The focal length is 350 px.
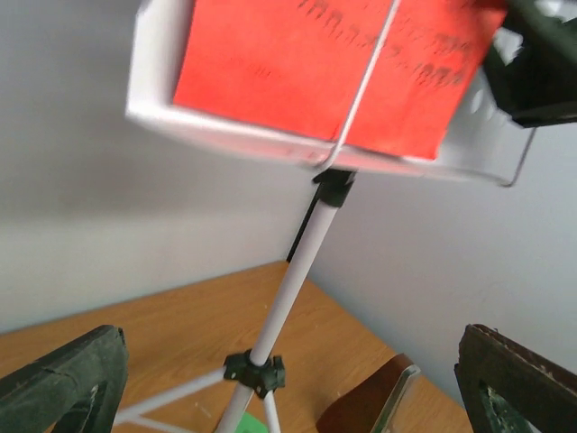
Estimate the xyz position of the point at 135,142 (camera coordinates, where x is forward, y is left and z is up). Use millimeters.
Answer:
(542, 232, 115)

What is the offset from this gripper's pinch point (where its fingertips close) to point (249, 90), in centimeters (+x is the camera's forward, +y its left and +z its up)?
(5.1, 1.6, 8.7)

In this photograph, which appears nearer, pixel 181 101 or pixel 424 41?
pixel 181 101

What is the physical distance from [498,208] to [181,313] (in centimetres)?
69.5

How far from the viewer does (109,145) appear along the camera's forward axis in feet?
1.70

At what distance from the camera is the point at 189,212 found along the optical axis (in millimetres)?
701

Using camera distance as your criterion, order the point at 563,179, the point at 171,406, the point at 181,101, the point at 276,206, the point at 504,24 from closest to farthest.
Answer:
1. the point at 181,101
2. the point at 504,24
3. the point at 171,406
4. the point at 563,179
5. the point at 276,206

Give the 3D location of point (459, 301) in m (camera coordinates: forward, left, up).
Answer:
(0.799, -0.396, -0.192)

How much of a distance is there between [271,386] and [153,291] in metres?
0.46

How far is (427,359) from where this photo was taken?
33.44 inches

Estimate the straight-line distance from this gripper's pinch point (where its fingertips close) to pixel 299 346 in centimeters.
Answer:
70.6

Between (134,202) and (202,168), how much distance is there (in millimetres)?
137

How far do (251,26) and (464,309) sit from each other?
0.83 m

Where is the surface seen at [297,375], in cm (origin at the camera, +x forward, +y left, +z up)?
(68.6, -2.2, -30.8)

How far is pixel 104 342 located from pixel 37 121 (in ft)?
1.53

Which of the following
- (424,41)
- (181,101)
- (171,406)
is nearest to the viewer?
(181,101)

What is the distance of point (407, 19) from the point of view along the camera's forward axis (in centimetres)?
18.8

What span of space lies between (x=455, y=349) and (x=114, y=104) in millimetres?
847

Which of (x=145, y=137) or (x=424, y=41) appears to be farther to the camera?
(x=145, y=137)

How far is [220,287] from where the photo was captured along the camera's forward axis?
839 mm

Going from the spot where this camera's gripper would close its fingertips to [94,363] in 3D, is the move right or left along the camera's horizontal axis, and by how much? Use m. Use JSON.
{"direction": "left", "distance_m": 0.045}

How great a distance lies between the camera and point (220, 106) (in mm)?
141

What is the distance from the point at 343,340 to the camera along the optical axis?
827 millimetres

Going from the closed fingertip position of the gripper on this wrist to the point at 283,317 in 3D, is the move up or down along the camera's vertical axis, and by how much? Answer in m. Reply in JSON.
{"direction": "down", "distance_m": 0.066}

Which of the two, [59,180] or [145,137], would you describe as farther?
[145,137]

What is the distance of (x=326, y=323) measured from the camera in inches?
34.04

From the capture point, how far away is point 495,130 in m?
0.35
